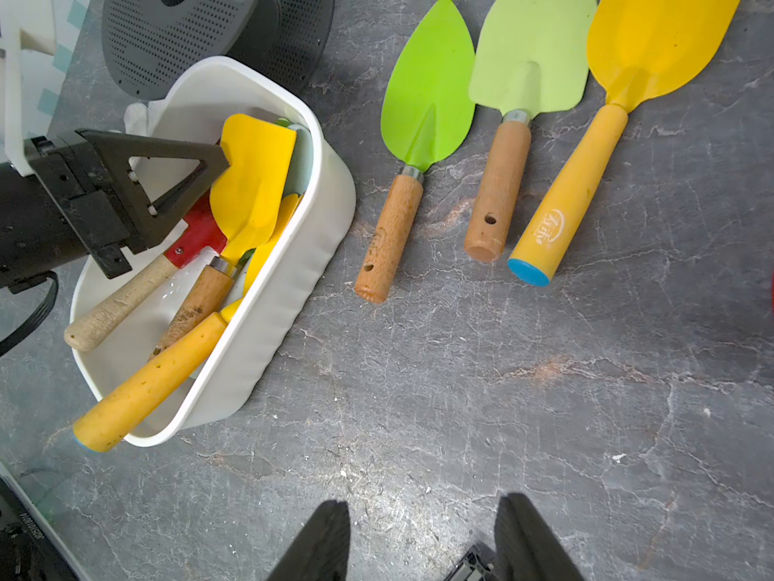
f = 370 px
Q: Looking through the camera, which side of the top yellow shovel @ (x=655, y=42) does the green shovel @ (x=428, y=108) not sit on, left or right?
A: right
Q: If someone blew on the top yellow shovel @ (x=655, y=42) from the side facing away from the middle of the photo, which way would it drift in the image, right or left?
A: left
